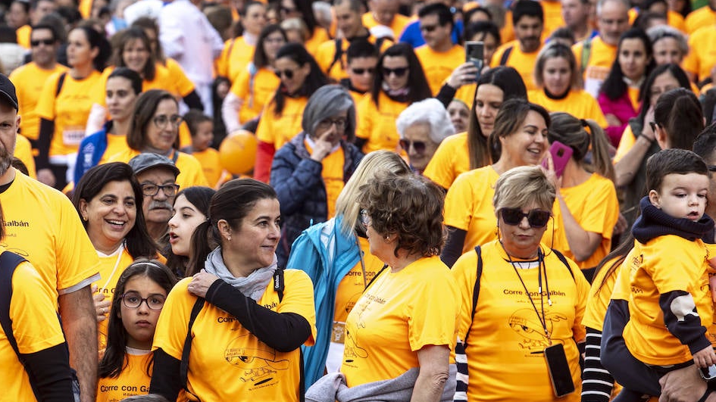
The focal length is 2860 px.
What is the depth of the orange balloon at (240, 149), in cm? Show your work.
Endpoints: (238, 130), (238, 175)
True size ≈ 31.2 cm
Size in the image = 175 − 130 = 45 px
Distance from the camera = focal length × true size / size in the image = 2860 × 31.2 / 45 = 1982.9 cm
